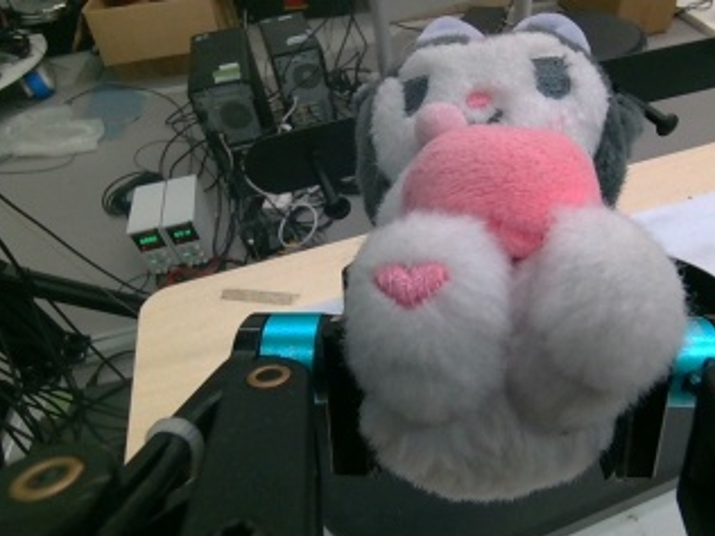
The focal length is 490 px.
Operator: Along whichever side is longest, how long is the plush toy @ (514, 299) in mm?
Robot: 71 millimeters.
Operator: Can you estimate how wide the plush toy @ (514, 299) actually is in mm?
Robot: 39 millimeters.
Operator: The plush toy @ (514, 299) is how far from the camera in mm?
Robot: 59 millimeters.
